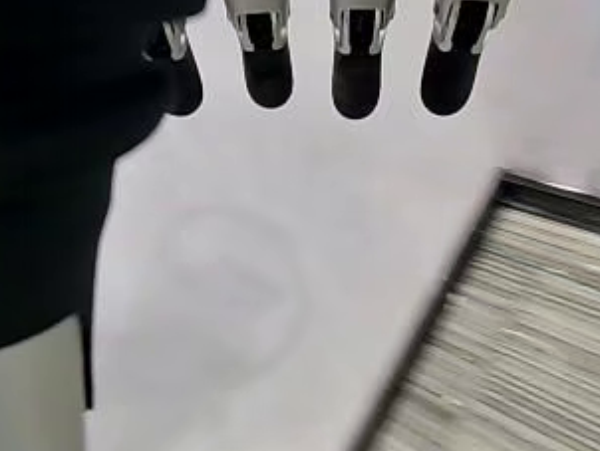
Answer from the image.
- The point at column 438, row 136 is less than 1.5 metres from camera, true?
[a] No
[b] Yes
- b
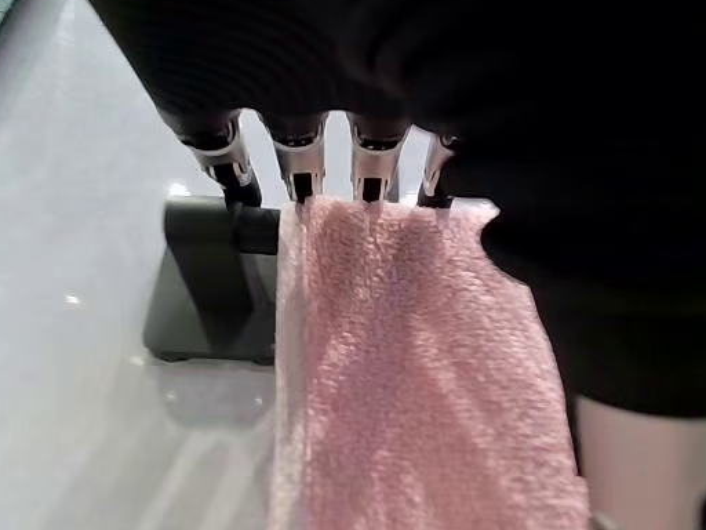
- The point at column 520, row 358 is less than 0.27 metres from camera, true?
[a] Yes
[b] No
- a
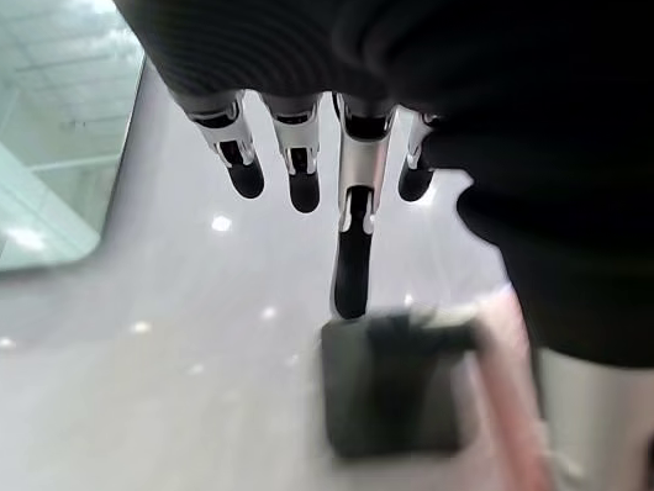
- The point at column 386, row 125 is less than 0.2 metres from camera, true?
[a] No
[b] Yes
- b
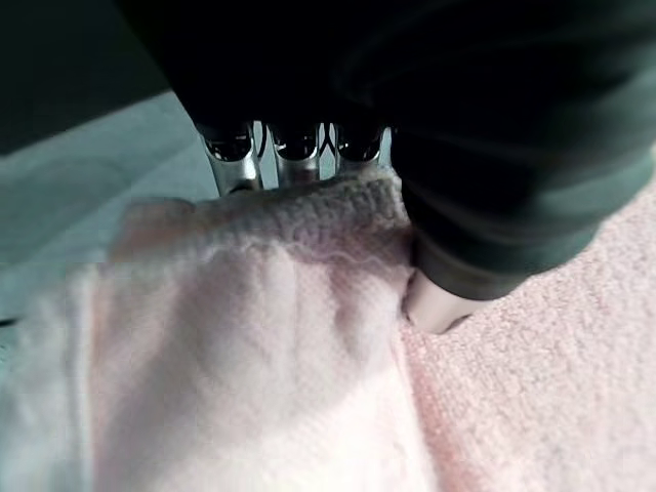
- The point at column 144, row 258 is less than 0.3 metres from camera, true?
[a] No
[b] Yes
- b
